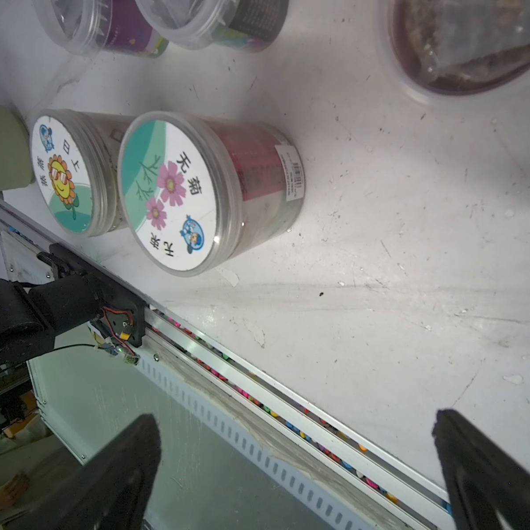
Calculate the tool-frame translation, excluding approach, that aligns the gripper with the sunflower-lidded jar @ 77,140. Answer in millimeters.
141 to the left, 66 up
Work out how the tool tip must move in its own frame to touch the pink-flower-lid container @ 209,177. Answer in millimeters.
42 to the left, 57 up, 80 forward
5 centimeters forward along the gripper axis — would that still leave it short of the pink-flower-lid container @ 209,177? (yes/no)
Yes
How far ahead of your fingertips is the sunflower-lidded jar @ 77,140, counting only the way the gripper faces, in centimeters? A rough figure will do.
14
